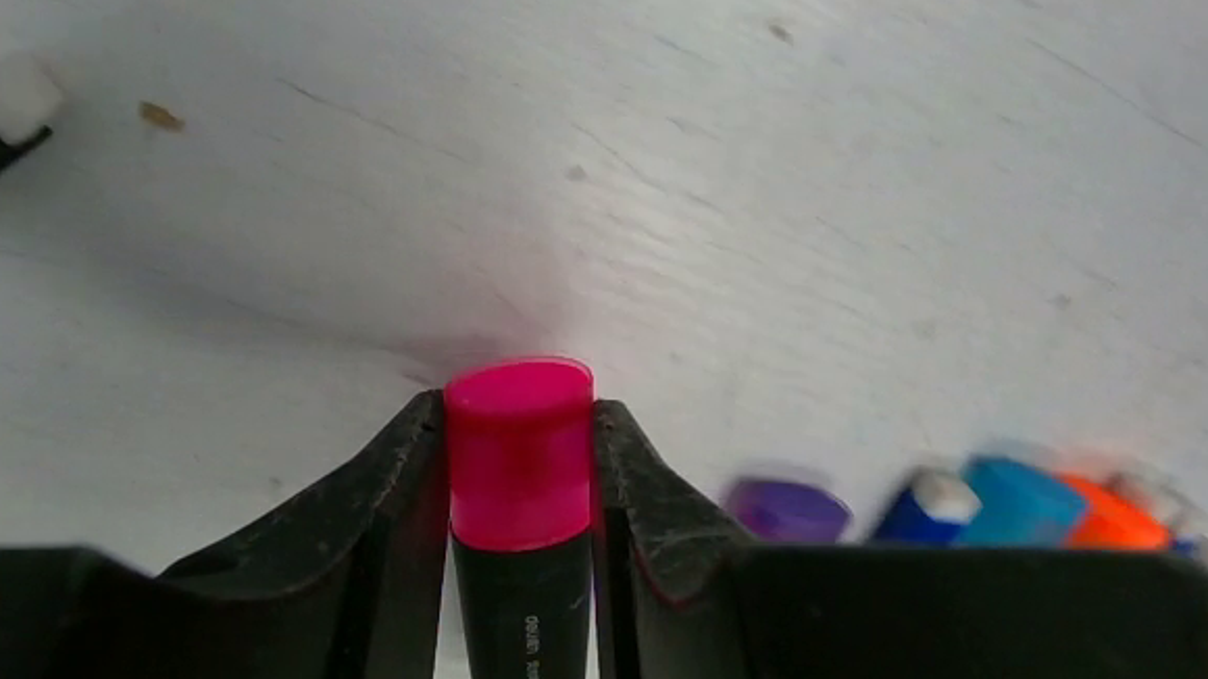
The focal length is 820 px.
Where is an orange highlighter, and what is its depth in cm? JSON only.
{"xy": [1113, 523], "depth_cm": 19.7}
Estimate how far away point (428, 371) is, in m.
0.167
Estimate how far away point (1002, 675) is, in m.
0.031
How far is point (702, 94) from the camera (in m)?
0.145
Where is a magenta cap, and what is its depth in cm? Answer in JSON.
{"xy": [519, 415], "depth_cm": 13.8}
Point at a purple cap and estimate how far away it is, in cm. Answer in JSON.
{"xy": [779, 509], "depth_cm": 18.8}
